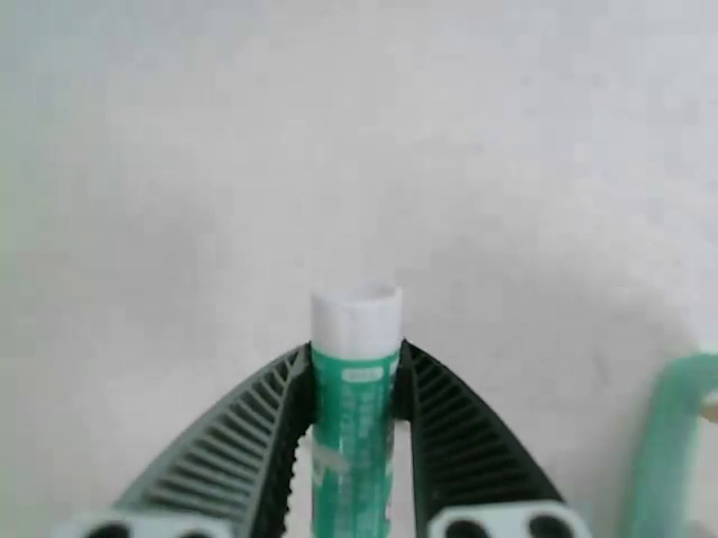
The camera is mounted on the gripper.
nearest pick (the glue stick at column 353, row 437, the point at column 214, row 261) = The glue stick at column 353, row 437
